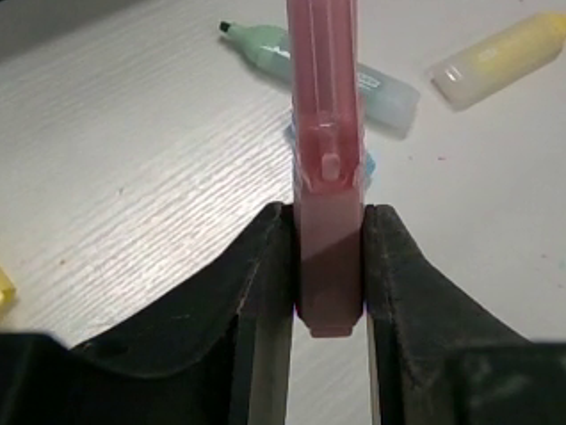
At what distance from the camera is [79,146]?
12.17 inches

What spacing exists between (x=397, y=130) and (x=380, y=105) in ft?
0.051

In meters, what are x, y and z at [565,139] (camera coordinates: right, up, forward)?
(0.147, 0.038, 0.348)

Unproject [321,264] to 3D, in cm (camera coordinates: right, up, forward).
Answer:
(0.7, -0.9, 13.3)

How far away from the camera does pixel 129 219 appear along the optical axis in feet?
0.981

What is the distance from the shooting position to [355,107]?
0.122 metres

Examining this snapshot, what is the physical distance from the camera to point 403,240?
0.393 feet

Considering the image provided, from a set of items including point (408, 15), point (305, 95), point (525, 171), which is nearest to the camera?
point (305, 95)

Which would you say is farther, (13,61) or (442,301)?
(13,61)

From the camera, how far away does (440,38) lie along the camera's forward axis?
0.363 m

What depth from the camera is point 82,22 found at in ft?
1.098

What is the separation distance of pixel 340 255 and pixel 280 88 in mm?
215

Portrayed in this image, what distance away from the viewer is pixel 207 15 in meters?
0.347

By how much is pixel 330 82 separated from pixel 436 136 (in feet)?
0.748

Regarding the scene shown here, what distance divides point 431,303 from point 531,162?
271mm

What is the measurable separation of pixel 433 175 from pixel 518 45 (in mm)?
92

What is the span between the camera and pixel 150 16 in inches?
13.45

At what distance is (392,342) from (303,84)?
57mm

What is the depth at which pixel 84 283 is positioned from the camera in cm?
28.6

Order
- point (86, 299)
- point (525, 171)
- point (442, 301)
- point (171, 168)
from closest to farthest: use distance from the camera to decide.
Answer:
point (442, 301) → point (86, 299) → point (171, 168) → point (525, 171)

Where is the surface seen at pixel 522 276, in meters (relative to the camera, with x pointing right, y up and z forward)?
(0.109, -0.029, 0.312)

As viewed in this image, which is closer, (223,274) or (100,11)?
(223,274)

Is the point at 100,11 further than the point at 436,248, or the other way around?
the point at 100,11
